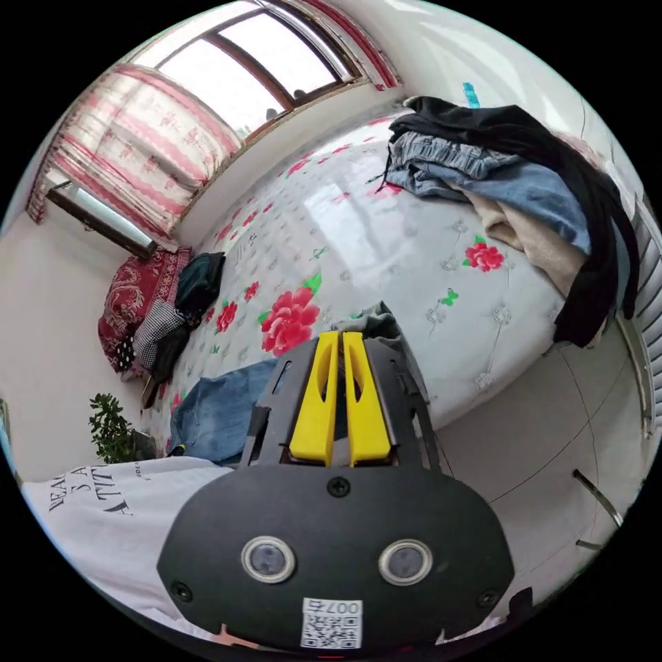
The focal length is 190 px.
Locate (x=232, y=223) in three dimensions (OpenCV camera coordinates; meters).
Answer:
(-1.112, -1.266, 1.758)

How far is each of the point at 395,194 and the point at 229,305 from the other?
1.03 m

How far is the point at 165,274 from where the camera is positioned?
1.75 meters

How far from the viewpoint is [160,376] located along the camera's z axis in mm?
1159

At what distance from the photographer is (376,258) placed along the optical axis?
1.949 ft

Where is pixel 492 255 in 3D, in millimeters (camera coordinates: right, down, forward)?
(449, -230, 402)

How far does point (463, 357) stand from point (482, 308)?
0.436 ft

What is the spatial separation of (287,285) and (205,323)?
76.7cm

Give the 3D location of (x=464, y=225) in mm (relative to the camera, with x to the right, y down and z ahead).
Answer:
(421, -356, 472)

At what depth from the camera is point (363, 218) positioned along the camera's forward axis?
705 mm

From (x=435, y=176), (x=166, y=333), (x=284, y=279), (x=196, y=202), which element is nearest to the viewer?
(x=435, y=176)

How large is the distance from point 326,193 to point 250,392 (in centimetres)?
110.6

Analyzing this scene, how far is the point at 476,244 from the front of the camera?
43.6 centimetres

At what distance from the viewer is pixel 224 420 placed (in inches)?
25.94

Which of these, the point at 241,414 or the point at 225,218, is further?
the point at 225,218

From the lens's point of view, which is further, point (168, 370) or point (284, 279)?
point (168, 370)

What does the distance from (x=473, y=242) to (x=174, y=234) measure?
3.13 metres

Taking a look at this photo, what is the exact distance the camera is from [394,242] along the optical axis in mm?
583

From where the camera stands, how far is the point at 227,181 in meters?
1.71

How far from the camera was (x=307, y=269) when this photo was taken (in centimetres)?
75.1

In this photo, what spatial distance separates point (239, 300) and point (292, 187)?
41.81 inches

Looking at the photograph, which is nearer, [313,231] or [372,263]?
[372,263]

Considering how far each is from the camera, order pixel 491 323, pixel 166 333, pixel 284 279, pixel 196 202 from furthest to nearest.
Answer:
pixel 196 202
pixel 166 333
pixel 284 279
pixel 491 323
